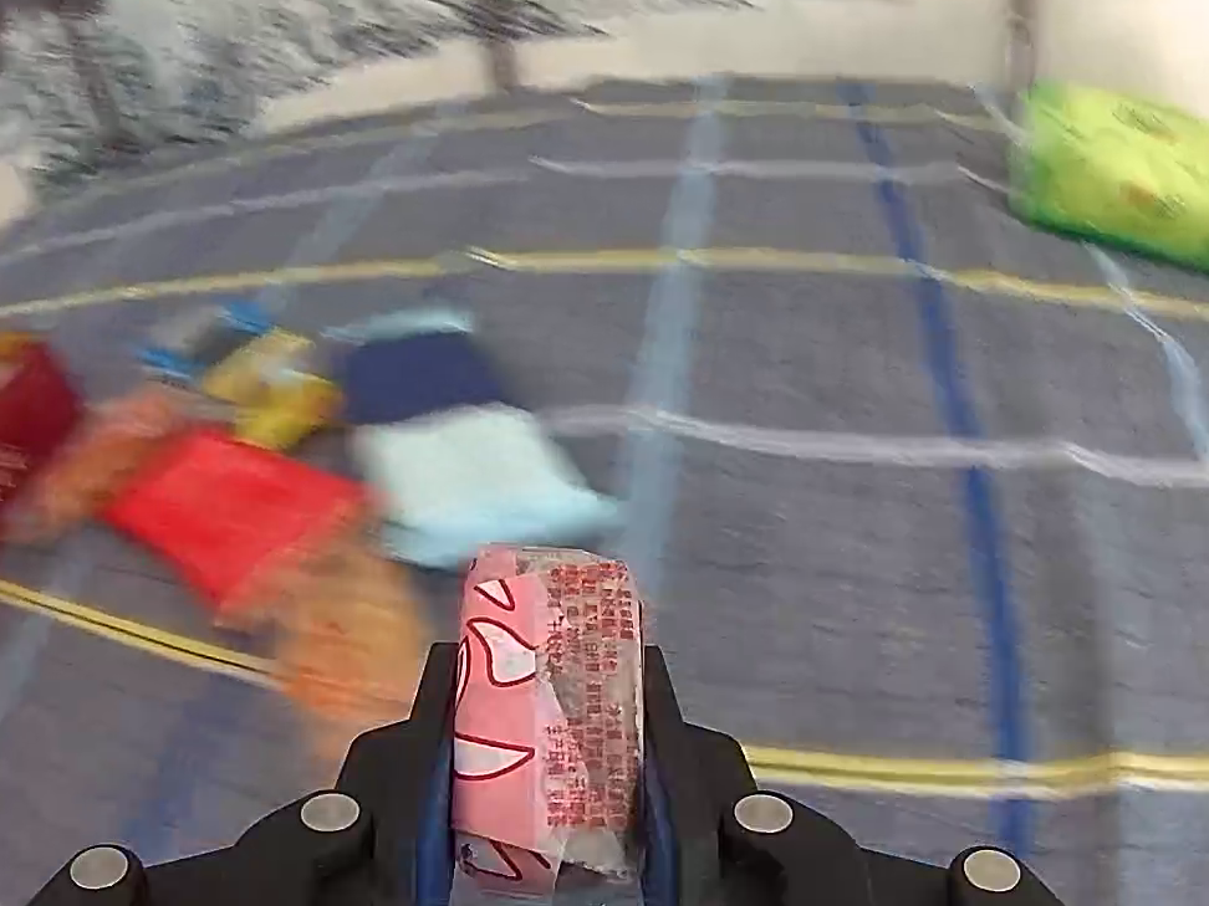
Operator: Relative to the green pack located at x=1148, y=178, where is the pink snack packet located at x=547, y=671 along the camera's left/right, up/down and forward/back axes? Give it in mm. No need to be exact.
Robot: 276 millimetres to the left, then 159 millimetres down, then 151 millimetres back
Operator: Is the pink snack packet located at x=547, y=671 narrow enough for gripper fingers that max out at 50 millimetres? (Y/N)
Robot: Y
